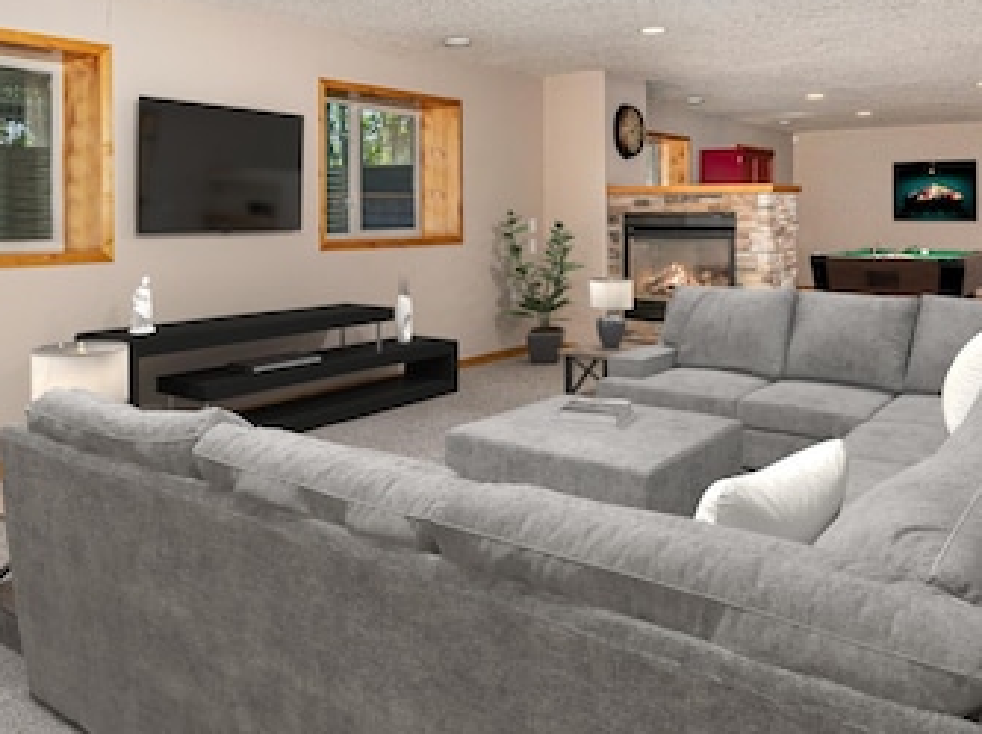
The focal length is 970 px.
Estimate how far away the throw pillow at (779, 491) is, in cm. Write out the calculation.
Edges: (693, 516), (848, 458)
Physical size: about 28.6 cm
Apparent size = sqrt((848 - 693)^2 + (516 - 458)^2) = 165 px
Distance from the camera = focal length * physical size / apparent size = 970 * 28.6 / 165 = 168.1 cm
